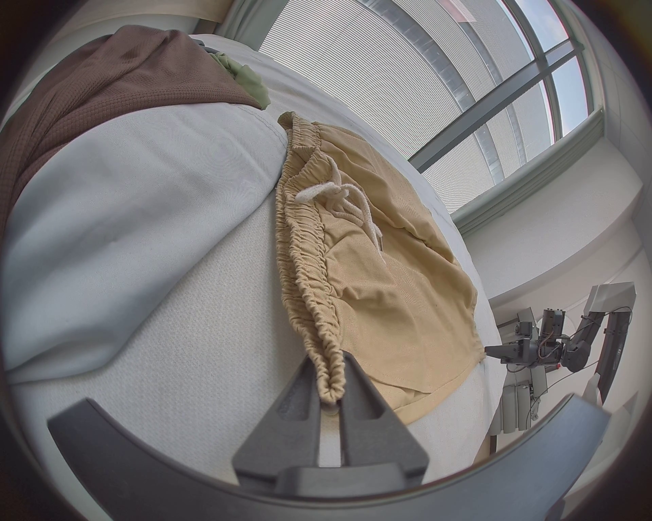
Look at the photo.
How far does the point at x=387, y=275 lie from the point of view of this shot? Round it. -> 14cm
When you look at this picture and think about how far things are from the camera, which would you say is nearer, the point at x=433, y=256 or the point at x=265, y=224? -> the point at x=265, y=224
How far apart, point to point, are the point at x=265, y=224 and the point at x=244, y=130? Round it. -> 8cm
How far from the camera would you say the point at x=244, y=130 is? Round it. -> 11cm
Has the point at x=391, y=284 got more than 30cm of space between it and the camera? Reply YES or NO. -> NO
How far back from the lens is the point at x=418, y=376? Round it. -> 14cm
